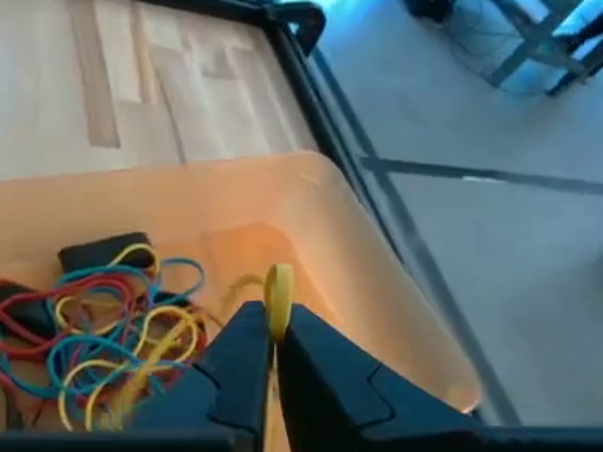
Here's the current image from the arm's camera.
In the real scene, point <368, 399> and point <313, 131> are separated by 0.43 m, point to point.
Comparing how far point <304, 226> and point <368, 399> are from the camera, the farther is point <304, 226>.
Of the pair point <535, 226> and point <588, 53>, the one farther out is point <588, 53>.
